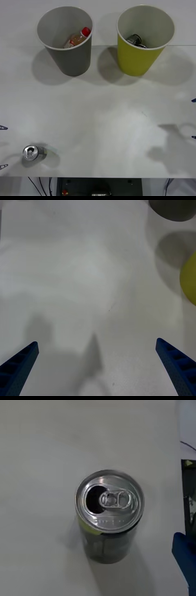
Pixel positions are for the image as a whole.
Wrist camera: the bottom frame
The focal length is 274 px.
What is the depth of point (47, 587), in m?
0.274
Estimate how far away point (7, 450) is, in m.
0.370
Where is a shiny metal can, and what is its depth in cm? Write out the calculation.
Pixel: (108, 512)
Edges: (77, 516), (142, 516)
Size in the image = 142 − 77 = 65 px
Physical size ≈ 4.8 cm
Distance from the camera = focal length × physical size ÷ size in the image = 274 × 4.8 ÷ 65 = 20.2 cm
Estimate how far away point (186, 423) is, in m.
1.355
